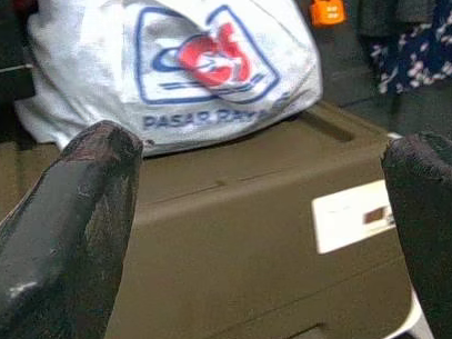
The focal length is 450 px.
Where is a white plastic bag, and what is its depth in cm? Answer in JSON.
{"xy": [181, 45], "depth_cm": 43.4}
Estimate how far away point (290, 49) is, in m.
0.486
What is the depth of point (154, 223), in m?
0.333
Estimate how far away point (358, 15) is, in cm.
94.6
